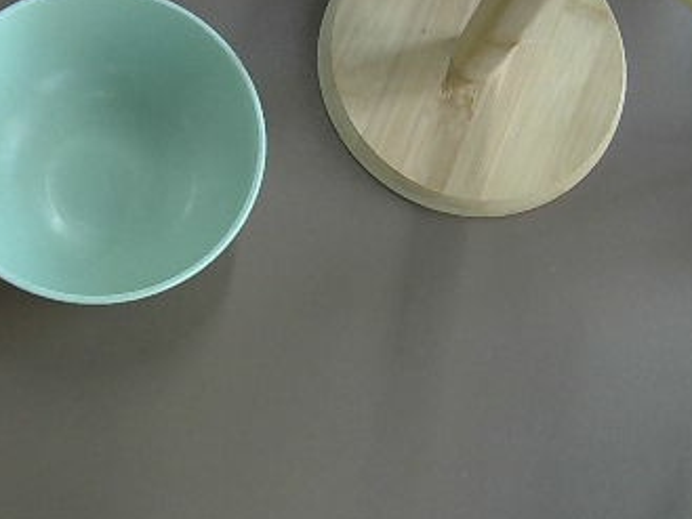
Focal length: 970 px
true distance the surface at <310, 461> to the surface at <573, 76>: 22 centimeters
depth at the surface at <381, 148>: 45 centimeters
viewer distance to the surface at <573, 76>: 48 centimeters
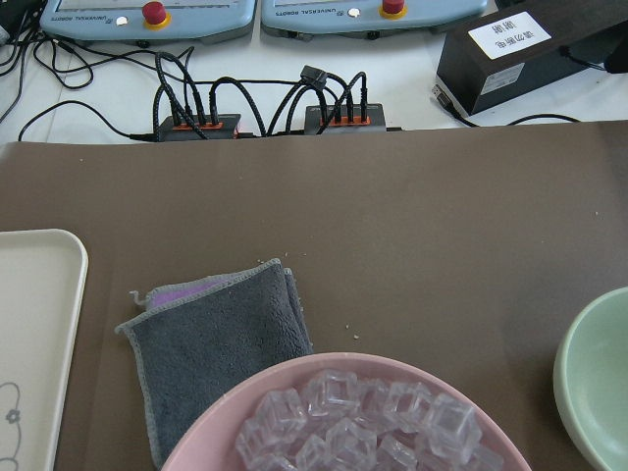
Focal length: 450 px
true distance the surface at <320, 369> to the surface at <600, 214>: 28 centimeters
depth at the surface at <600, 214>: 38 centimeters
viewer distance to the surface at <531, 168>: 40 centimeters
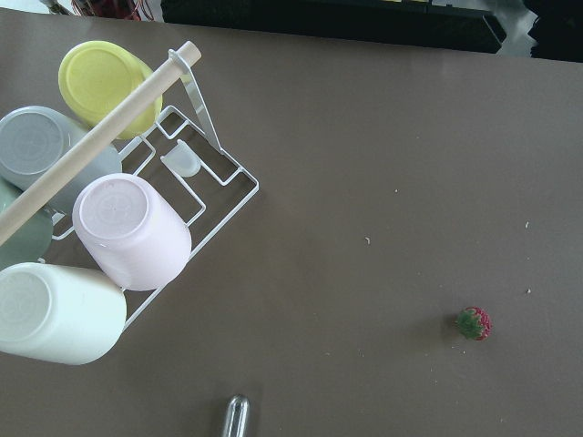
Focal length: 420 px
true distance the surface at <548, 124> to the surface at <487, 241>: 16 centimeters
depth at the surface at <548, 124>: 48 centimeters
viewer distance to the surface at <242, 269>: 44 centimeters
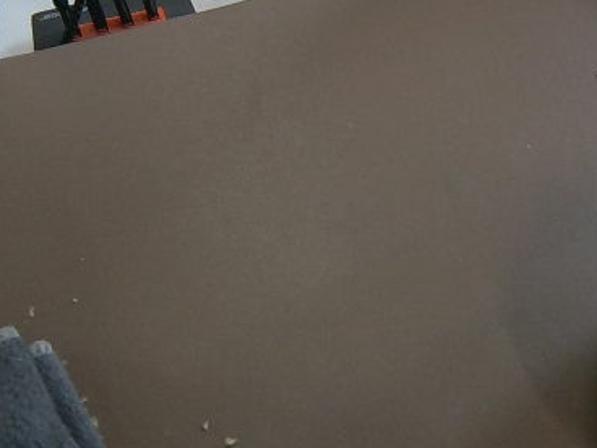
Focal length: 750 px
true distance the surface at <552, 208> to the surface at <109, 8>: 30 centimeters
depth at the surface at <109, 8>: 46 centimeters
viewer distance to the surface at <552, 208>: 30 centimeters
